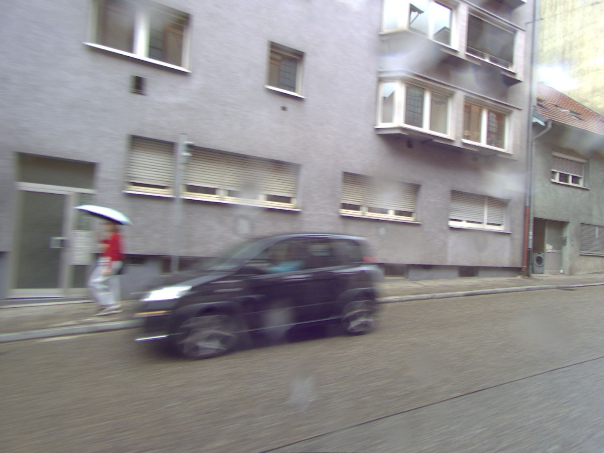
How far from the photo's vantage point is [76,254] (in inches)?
306

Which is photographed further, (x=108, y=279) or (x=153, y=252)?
(x=153, y=252)

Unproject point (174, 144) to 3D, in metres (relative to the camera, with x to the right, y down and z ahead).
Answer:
(-2.90, -1.80, 8.66)

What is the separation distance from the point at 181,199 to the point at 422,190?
7.26m

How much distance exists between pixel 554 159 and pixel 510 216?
3835mm

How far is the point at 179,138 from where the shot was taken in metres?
8.46

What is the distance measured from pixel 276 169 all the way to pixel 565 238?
12508 mm

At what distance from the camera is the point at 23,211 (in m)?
7.36

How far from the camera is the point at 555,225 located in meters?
14.7

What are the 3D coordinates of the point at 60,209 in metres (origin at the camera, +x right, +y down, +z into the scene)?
(-4.74, -0.33, 7.62)

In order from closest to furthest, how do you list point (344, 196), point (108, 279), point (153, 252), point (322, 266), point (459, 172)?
point (322, 266) → point (108, 279) → point (153, 252) → point (344, 196) → point (459, 172)

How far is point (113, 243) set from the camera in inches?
261

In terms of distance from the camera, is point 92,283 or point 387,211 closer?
point 92,283

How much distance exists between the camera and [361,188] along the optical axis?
11.0 meters

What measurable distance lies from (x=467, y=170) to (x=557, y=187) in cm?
494

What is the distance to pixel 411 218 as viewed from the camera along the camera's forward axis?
449 inches

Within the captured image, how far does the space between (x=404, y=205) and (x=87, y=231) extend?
8558 mm

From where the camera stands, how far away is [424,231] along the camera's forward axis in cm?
1164

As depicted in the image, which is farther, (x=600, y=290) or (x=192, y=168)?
(x=600, y=290)

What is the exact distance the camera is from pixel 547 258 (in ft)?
47.6

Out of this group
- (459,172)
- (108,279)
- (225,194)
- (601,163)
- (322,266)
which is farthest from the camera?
(601,163)

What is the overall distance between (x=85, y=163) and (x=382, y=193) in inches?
302

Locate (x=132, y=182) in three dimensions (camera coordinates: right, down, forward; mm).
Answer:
(-3663, -910, 8301)
